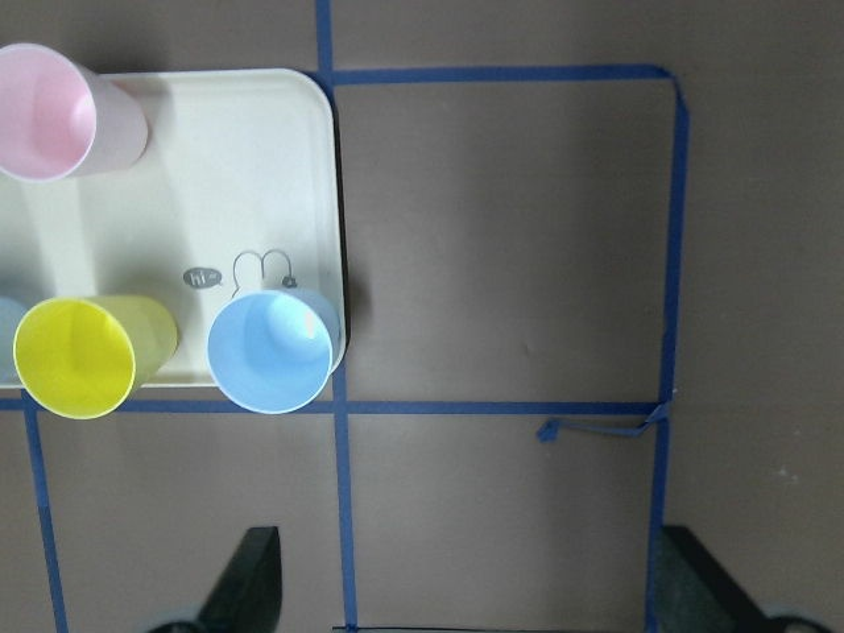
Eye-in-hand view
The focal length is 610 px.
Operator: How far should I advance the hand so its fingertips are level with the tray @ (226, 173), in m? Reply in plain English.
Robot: The approach-axis offset between the TCP and the tray @ (226, 173) is 0.283 meters.
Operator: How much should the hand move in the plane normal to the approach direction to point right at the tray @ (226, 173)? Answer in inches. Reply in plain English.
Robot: The sideways and vertical offset from the gripper's axis to the tray @ (226, 173) is 6.1 inches left and 5.0 inches up.
